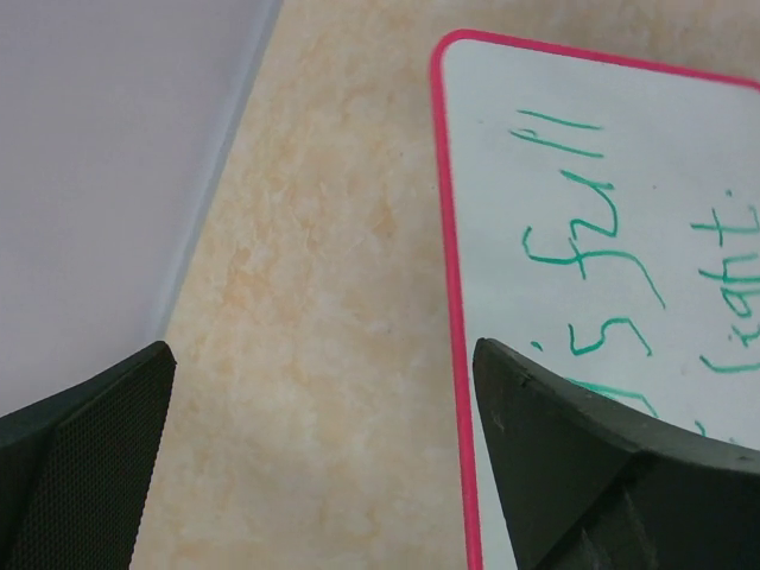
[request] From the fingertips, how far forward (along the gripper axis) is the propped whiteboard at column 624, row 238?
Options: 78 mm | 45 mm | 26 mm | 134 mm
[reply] 134 mm
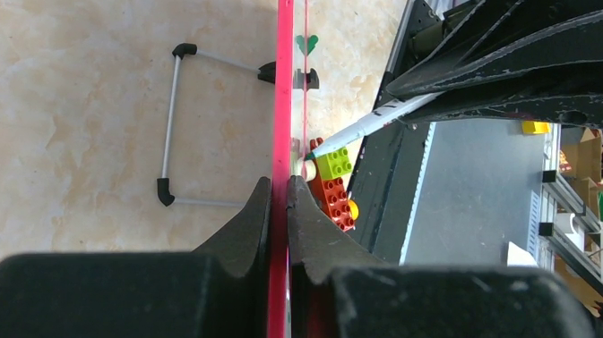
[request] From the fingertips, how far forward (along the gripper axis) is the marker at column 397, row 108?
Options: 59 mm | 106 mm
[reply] 59 mm
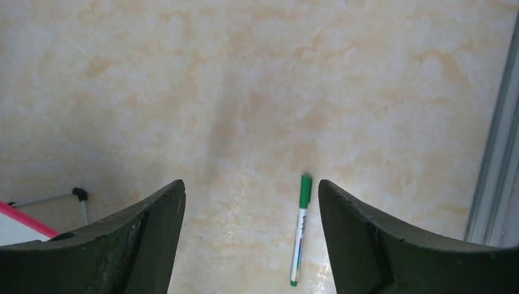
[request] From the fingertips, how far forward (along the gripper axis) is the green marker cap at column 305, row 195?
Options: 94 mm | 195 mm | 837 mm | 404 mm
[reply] 94 mm
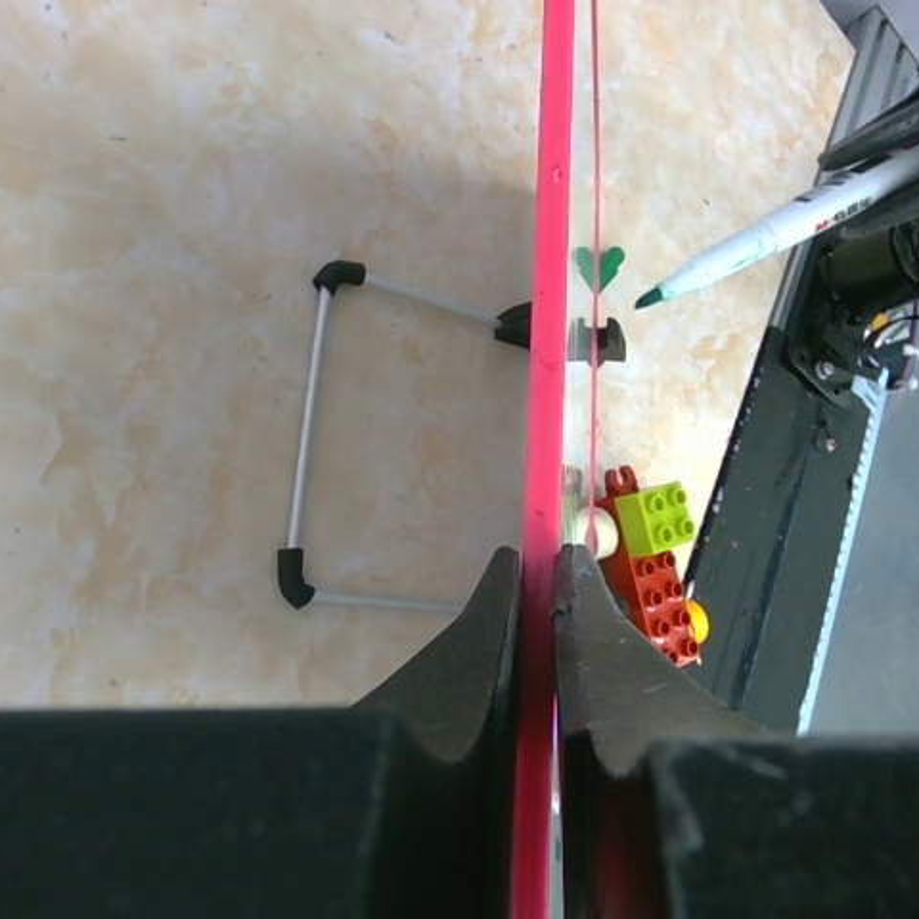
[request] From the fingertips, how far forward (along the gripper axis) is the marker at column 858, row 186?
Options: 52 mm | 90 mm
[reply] 90 mm
